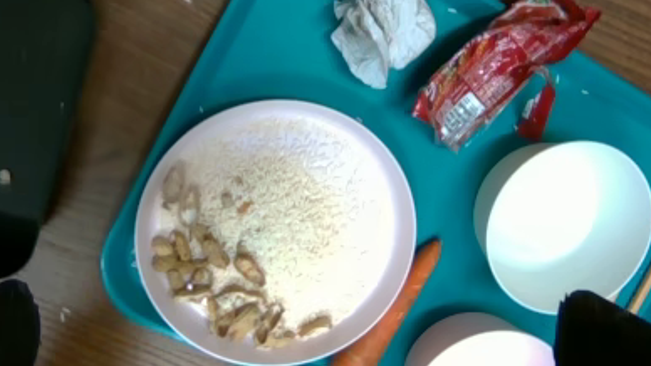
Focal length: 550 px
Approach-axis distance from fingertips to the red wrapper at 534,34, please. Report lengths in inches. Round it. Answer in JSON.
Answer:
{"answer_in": 11}
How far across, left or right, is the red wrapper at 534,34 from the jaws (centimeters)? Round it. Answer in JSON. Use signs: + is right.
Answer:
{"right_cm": 15}
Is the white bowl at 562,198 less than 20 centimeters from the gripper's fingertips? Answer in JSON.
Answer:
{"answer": false}
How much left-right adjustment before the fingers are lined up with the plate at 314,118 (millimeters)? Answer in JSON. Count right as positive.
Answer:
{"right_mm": 10}
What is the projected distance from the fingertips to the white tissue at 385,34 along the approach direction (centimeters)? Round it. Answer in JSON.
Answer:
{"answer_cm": 25}
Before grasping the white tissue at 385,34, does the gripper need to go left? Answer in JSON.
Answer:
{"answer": false}
